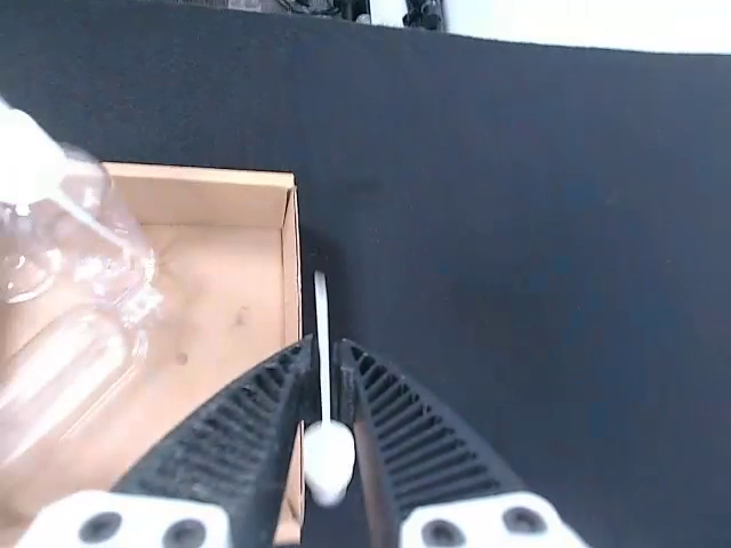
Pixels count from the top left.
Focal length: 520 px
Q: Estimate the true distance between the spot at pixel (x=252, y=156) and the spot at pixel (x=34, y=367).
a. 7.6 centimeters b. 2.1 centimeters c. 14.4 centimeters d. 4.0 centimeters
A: c.
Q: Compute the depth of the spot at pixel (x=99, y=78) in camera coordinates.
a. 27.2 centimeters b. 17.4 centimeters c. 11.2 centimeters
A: a.
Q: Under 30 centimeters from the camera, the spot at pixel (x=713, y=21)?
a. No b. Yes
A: a.
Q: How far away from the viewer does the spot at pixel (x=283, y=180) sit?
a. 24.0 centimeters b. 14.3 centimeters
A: a.
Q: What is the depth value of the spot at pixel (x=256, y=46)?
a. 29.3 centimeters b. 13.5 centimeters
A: a.
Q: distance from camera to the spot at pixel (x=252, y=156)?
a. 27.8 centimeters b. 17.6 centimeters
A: a.
